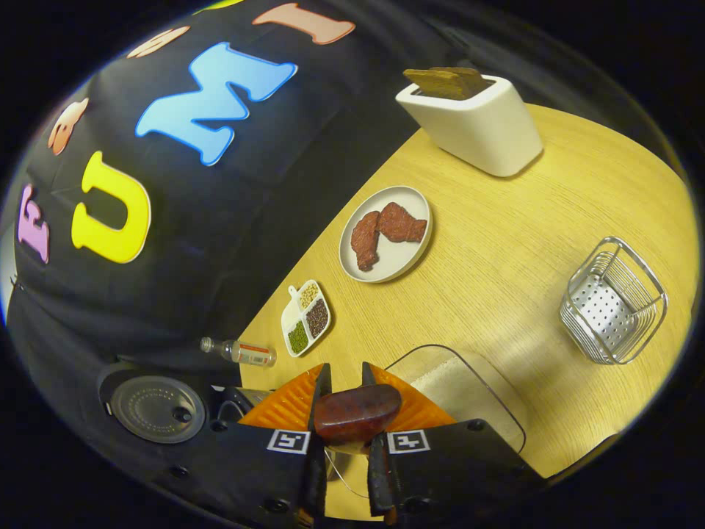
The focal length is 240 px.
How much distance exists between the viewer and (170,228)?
49.7 centimetres

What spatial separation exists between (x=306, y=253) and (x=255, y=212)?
0.190 meters

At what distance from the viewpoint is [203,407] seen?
33.7cm

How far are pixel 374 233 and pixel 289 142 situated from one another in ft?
1.101

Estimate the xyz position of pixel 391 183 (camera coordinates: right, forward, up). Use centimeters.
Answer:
(8.8, 49.5, 20.4)

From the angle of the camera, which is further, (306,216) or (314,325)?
(306,216)

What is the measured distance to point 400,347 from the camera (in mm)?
322

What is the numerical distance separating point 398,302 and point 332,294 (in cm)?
17.3

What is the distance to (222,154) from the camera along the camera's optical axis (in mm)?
451

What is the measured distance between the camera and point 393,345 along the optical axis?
1.087 ft

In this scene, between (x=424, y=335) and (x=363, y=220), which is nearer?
(x=424, y=335)

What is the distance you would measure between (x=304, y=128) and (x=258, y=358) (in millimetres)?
646

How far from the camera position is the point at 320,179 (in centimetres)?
57.4

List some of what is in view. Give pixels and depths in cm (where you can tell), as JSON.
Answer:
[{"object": "wire chopstick holder", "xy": [613, 300]}, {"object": "clear rice container", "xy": [463, 389]}, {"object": "wooden spoon", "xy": [356, 415], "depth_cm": 6.3}, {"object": "tabletop", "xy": [521, 242], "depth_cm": 24.7}]

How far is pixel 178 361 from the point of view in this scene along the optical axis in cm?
80.0

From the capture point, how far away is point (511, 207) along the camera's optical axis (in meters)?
0.271

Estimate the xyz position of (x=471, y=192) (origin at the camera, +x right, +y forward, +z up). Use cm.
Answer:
(19.1, 33.3, 13.3)

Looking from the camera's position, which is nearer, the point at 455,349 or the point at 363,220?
the point at 455,349
